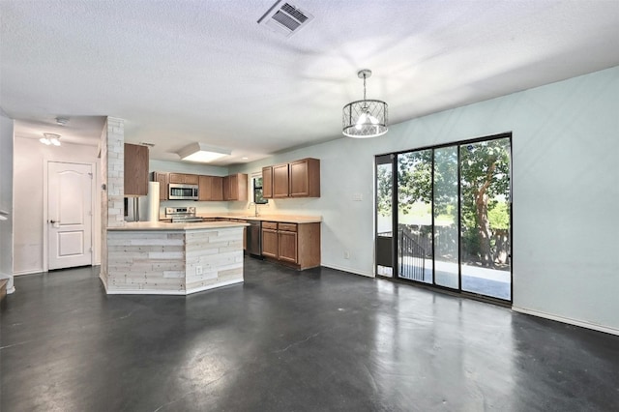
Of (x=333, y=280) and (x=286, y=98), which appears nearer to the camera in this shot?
(x=286, y=98)

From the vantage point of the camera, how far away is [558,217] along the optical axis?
2920 mm

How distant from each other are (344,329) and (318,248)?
2.93 m

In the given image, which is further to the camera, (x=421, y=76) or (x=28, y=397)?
(x=421, y=76)

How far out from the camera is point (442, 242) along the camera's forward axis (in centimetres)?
393

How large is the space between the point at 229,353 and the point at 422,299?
2.51 metres

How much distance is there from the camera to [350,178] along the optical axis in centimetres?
513

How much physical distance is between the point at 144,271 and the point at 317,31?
371 cm

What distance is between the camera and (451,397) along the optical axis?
5.90 ft

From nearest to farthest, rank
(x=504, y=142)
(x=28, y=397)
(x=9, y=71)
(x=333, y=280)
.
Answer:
(x=28, y=397) → (x=9, y=71) → (x=504, y=142) → (x=333, y=280)

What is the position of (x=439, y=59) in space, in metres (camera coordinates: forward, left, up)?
(2.43, -1.14, 1.28)

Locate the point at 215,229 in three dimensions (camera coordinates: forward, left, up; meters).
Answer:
(4.21, 1.43, -0.36)

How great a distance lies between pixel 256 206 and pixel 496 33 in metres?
6.43

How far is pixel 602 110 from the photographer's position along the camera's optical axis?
2.67 m

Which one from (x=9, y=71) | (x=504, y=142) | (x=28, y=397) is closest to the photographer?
(x=28, y=397)

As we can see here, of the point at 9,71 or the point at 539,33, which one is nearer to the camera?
the point at 539,33

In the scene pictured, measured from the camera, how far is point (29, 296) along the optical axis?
3.74m

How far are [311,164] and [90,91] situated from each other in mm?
3598

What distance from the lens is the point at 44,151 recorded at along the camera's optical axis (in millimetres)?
5172

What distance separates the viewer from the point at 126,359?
7.29ft

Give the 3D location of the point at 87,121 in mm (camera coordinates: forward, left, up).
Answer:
(4109, 3284, 1252)

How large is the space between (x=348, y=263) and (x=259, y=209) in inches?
133

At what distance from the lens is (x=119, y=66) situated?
2498 millimetres
